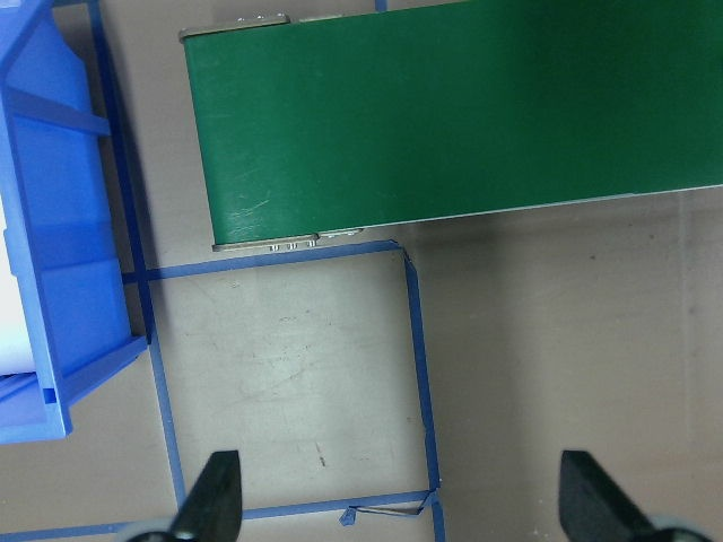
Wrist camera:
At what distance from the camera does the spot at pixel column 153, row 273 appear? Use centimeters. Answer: 46.8 centimeters
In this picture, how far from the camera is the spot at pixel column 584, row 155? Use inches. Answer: 15.0 inches
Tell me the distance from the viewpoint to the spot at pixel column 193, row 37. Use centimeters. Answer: 37.4 centimeters
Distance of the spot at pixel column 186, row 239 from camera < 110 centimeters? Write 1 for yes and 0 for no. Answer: 1
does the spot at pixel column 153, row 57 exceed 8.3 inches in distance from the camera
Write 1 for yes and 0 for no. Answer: 1
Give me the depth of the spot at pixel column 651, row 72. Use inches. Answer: 14.8 inches
